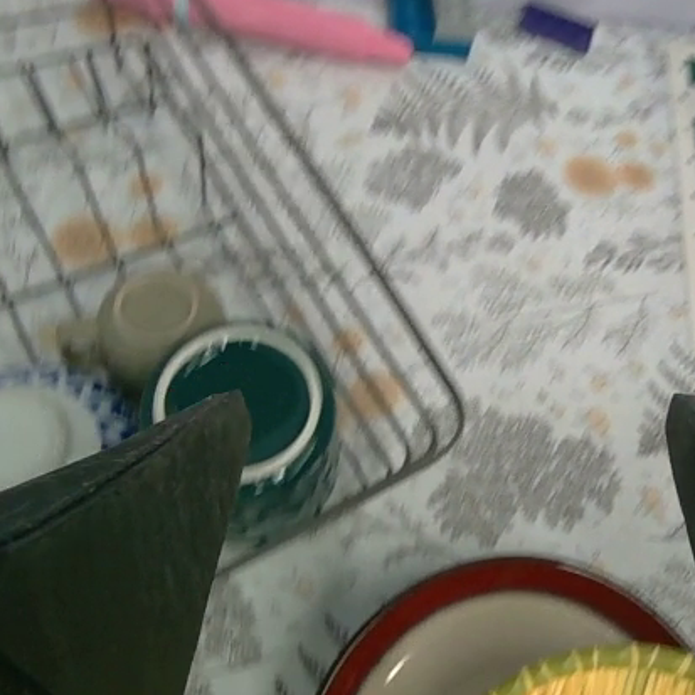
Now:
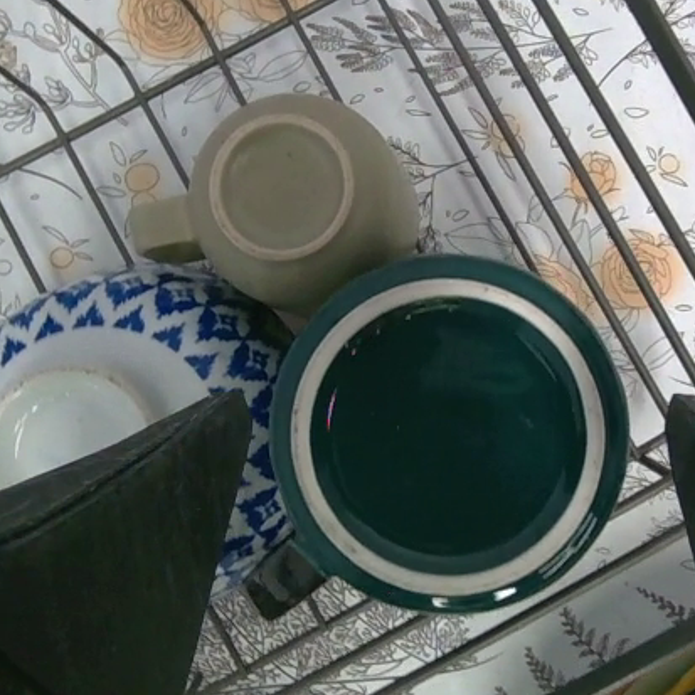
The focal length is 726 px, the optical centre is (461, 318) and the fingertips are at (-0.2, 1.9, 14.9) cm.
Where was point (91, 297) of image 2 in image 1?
[24, 374]
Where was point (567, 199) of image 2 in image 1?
[332, 350]
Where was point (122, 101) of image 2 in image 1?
[47, 286]
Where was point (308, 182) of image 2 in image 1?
[172, 302]
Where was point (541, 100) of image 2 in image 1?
[317, 297]
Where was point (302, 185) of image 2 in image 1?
[168, 304]
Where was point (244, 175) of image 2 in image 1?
[134, 301]
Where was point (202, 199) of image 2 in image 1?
[108, 314]
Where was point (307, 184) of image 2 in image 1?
[171, 303]
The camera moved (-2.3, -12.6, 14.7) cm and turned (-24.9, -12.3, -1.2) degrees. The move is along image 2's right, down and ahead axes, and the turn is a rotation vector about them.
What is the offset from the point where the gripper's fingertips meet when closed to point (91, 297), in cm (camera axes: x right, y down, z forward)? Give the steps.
Match in image 1: (24, 374)
Lens distortion: small
Without the rotation = (24, 374) rotated by (24.9, 12.3, 1.2) degrees = (199, 49)
Disparity in y = 49 - 297 = -248 px
Pixels from centre = 49 - 318 = -269 px
Depth = (focal length × move down - pixels from centre × move ahead) / disparity = (726 × (-12.6) - (-269) × 14.7) / (-248) = (-9147.6 - (-3954.3)) / (-248) = -5193.3 / (-248) = 20.9 cm
Right of the camera = (x - centre x) × depth / focal length = (91 - 461) × 20.9 / 726 = -10.7 cm
Down from the camera = (y - centre y) × depth / focal length = (297 - 318) × 20.9 / 726 = -0.6 cm
Offset = (right, down, depth) - fingertips = (-10.7, -0.6, 20.9) - (-0.2, 1.9, 14.9) = (-10.5, -2.5, 6.0) cm
Between the fingers? no
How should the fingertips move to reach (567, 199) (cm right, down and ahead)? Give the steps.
Match in image 1: (332, 350)
Lens distortion: small
Without the rotation = (332, 350) rotated by (24.9, 12.3, 1.2) degrees = (491, 19)
Disparity in y = 19 - 199 = -180 px
Pixels from centre = 19 - 318 = -299 px
Depth = (focal length × move down - pixels from centre × move ahead) / disparity = (726 × (-12.6) - (-299) × 14.7) / (-180) = (-9147.6 - (-4395.3)) / (-180) = -4752.3 / (-180) = 26.4 cm
Right of the camera = (x - centre x) × depth / focal length = (567 - 461) × 26.4 / 726 = 3.9 cm
Down from the camera = (y - centre y) × depth / focal length = (199 - 318) × 26.4 / 726 = -4.3 cm
Offset = (right, down, depth) - fingertips = (3.9, -4.3, 26.4) - (-0.2, 1.9, 14.9) = (4.1, -6.2, 11.5) cm
Between the fingers? no
